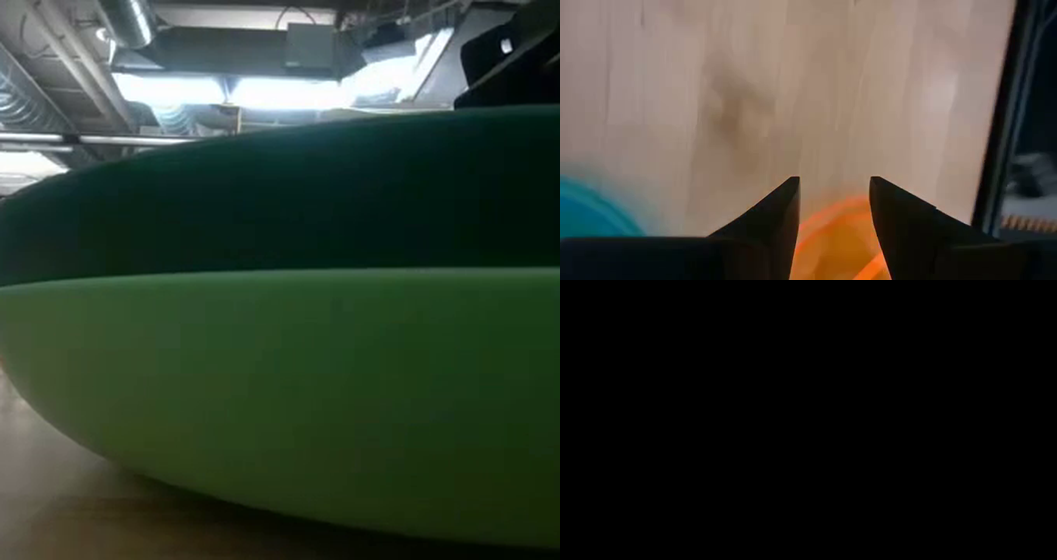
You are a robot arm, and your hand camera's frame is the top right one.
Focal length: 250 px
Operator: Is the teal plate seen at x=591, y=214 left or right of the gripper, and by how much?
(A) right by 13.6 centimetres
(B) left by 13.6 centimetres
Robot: B
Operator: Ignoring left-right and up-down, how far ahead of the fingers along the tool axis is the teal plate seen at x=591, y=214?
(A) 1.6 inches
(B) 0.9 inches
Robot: B
